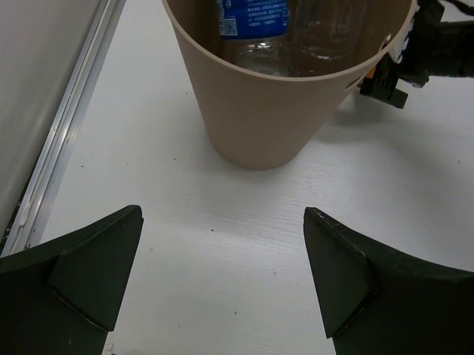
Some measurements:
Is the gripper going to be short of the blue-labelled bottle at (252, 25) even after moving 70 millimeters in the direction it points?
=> Yep.
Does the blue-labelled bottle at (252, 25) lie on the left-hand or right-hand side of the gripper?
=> Right.
